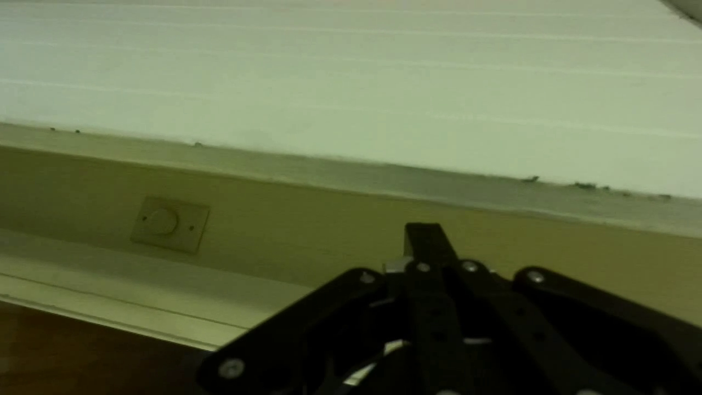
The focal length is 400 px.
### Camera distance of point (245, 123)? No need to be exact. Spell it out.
nineteen centimetres

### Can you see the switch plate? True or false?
true

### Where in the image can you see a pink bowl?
not found

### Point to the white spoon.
not in view

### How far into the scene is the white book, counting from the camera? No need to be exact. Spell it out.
no white book in this image

